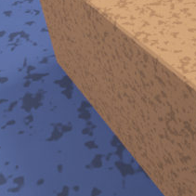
Question: Can you tell how far point (124, 22) is from the camera?
[A] 4.3 in
[B] 2.2 in
[C] 1.2 in
[D] 8.2 in
Answer: [A]

Question: Tell me the distance from the viewpoint to point (172, 168).
[A] 4.9 in
[B] 2.8 in
Answer: [A]

Question: Could you check which is nearer to the camera, point (4, 73) or point (174, 111)?
[A] point (4, 73)
[B] point (174, 111)
Answer: [B]

Question: So how far away from us is point (0, 146) in this picture?
[A] 7.0 in
[B] 1.5 in
[C] 3.2 in
Answer: [A]

Question: I need to know: is point (13, 152) over 20 in from the camera?
[A] Yes
[B] No
Answer: [B]

Question: At what distance from the camera does point (109, 104) appear?
[A] 4.3 in
[B] 8.9 in
[C] 3.0 in
[D] 6.2 in
Answer: [D]

